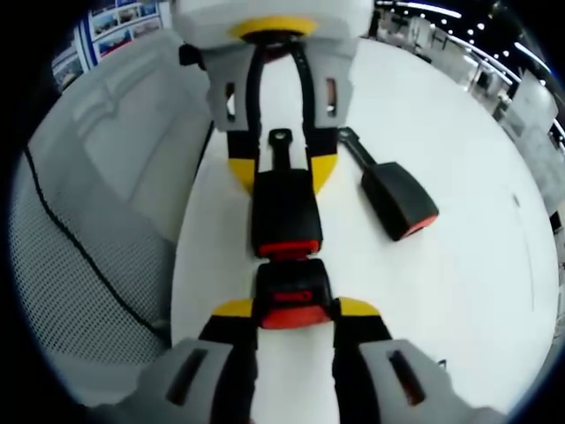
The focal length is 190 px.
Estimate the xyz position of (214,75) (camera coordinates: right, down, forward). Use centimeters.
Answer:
(-4.6, -8.8, 8.4)

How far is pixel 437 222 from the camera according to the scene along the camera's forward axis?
159mm

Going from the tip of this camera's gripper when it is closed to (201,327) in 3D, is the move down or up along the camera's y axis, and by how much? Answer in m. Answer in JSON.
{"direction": "down", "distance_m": 0.029}

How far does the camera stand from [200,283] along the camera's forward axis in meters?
0.14

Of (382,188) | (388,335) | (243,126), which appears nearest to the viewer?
(388,335)

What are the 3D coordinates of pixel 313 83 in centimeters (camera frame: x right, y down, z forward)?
(1.6, -8.3, 9.5)

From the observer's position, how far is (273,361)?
11.1cm

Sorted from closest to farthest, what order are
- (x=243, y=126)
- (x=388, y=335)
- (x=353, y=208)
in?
(x=388, y=335)
(x=243, y=126)
(x=353, y=208)

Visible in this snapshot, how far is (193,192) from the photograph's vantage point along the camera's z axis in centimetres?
18.2

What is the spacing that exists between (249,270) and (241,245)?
2.3cm

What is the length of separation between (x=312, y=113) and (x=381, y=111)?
0.23 metres

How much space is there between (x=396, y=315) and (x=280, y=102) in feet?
1.05

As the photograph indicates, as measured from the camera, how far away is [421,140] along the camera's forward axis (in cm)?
22.1

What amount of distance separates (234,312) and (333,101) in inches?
5.55

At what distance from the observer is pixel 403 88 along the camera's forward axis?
1.070 feet

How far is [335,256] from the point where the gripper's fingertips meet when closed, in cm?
5.1

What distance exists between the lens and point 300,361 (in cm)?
11.1

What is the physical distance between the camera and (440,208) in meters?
0.17

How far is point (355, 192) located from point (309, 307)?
0.12 metres

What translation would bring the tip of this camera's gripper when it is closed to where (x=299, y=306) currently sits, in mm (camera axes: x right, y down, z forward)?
(3, -6, -20)

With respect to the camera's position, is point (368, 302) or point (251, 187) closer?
point (368, 302)

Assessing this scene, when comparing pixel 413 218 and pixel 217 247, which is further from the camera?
pixel 217 247

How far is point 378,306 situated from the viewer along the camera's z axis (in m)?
0.13

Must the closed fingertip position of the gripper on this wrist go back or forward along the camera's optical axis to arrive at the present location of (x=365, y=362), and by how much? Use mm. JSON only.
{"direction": "back", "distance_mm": 78}

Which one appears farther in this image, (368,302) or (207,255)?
(207,255)

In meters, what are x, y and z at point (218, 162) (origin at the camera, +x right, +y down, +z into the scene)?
(-0.081, -0.062, 0.200)

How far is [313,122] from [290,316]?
0.13 metres
